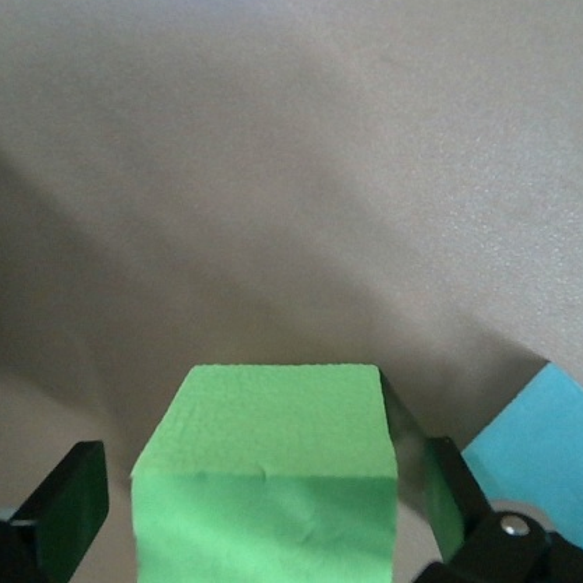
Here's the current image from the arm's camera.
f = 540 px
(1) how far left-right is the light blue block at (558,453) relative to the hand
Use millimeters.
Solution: right: 77
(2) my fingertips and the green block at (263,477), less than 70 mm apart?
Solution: yes
